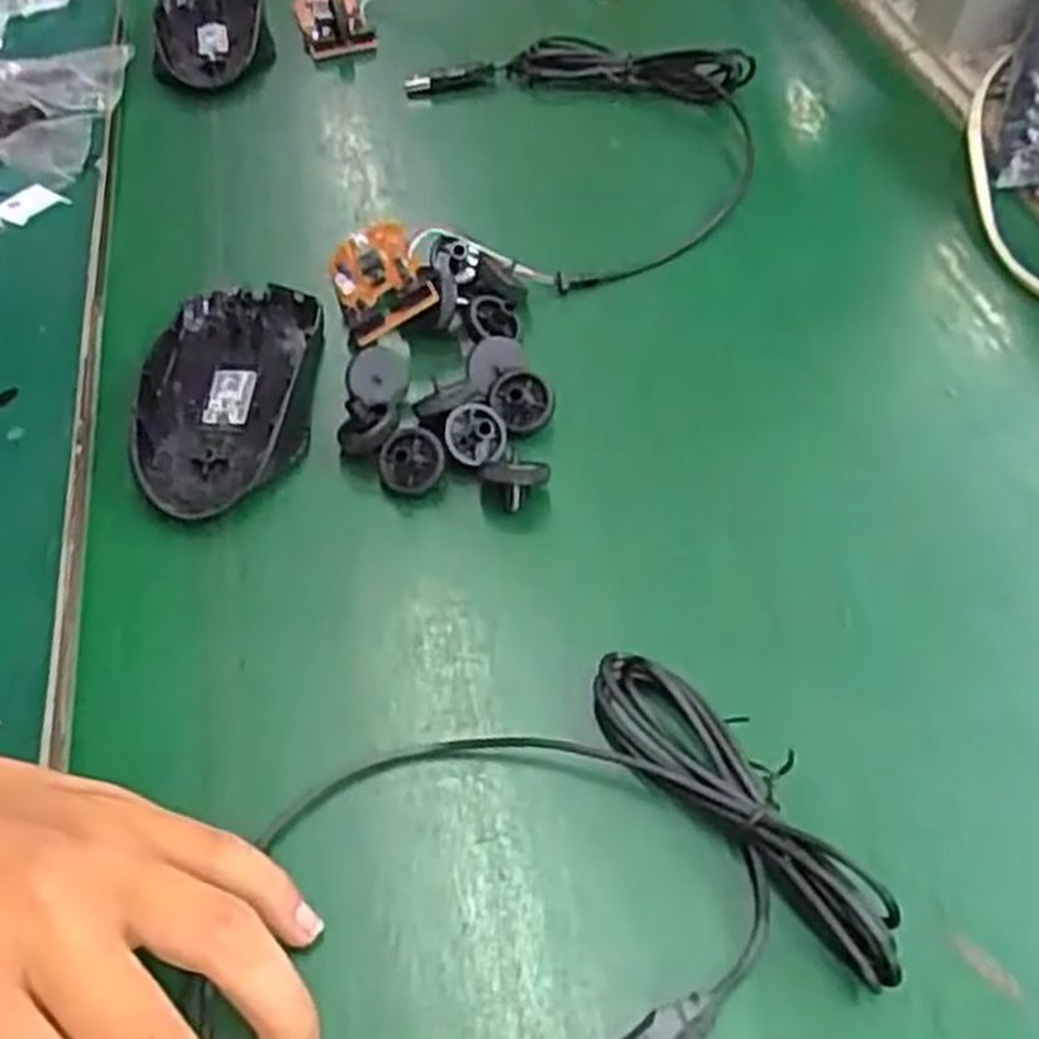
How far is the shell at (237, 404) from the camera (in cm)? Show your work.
Edge pixels: (216, 289), (216, 518)
Actual span ≈ 8.7 cm
Apparent span = 518 - 289 = 229 px
Focal length ≈ 1010 px
Distance = focal length × actual span / apparent span = 1010 × 8.7 / 229 = 38.4 cm
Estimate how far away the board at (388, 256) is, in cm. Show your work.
Edge pixels: (330, 256), (756, 148)
Actual span ≈ 19.6 cm
Apparent span = √((756 - 330)² + (256 - 148)²) = 439 px
Distance = focal length × actual span / apparent span = 1010 × 19.6 / 439 = 45.1 cm
